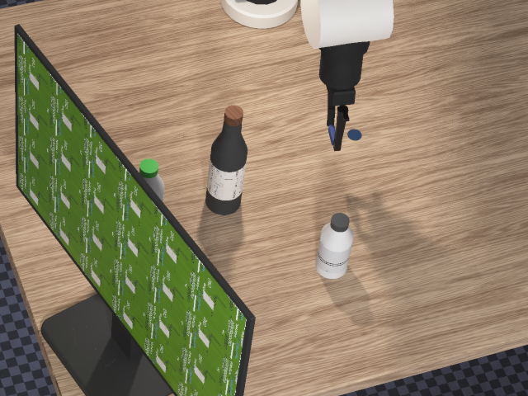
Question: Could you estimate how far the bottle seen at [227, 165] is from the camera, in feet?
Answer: 10.5 ft

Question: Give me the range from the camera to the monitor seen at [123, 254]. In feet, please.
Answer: 9.5 ft

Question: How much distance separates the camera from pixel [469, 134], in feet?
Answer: 11.3 ft

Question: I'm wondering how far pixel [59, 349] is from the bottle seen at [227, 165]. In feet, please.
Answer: 1.3 ft

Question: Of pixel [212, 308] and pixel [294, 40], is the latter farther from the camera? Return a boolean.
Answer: true

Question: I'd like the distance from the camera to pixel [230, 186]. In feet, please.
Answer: 10.6 ft

